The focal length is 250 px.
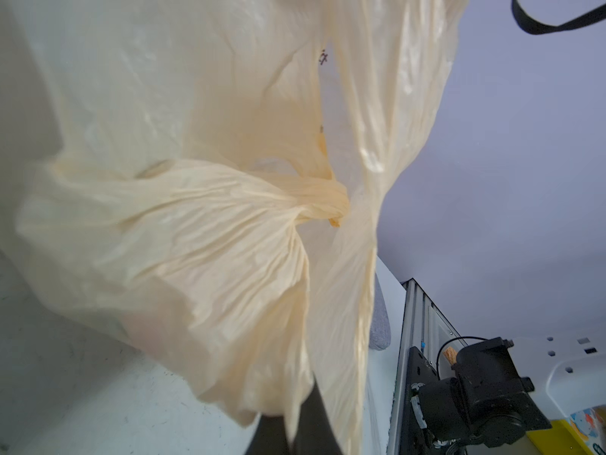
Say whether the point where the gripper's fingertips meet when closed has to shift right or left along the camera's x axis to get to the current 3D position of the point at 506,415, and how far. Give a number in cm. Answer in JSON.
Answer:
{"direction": "right", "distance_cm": 22.8}

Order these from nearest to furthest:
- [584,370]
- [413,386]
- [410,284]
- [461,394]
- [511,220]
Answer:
1. [584,370]
2. [461,394]
3. [413,386]
4. [511,220]
5. [410,284]

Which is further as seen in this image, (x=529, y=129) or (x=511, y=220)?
(x=511, y=220)

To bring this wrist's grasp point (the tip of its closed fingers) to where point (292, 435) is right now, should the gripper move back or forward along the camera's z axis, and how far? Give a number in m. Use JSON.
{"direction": "back", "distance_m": 0.033}

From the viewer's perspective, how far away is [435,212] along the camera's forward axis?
0.580 metres

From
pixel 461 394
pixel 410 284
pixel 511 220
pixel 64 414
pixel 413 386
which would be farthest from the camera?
pixel 410 284

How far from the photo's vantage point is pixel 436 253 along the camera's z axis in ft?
2.004

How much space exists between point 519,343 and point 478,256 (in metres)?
0.312

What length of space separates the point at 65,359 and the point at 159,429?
78 mm

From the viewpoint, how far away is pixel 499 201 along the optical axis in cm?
52.6

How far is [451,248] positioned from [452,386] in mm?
319

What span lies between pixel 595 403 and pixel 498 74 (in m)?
0.469

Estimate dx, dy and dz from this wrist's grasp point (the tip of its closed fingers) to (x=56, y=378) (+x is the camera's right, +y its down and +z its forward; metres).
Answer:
(-0.155, 0.041, 0.066)

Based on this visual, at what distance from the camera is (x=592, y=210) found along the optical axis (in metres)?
0.477

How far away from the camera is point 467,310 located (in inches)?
24.80

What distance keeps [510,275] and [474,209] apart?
6.29 inches

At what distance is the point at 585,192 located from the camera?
472 millimetres

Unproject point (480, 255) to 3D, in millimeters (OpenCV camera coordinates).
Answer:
(391, 58, 577)

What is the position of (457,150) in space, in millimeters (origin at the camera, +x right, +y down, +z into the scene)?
(312, -146, 524)

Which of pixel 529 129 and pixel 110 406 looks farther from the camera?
pixel 529 129

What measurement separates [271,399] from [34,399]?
179 millimetres

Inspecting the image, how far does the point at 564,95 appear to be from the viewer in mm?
440

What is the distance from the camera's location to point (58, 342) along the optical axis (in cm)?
17.0

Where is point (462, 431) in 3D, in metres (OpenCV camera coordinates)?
(0.201, 0.240, 0.330)

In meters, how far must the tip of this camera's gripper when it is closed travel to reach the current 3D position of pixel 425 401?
0.369

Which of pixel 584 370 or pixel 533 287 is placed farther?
pixel 533 287

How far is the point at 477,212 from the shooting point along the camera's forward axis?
21.60 inches
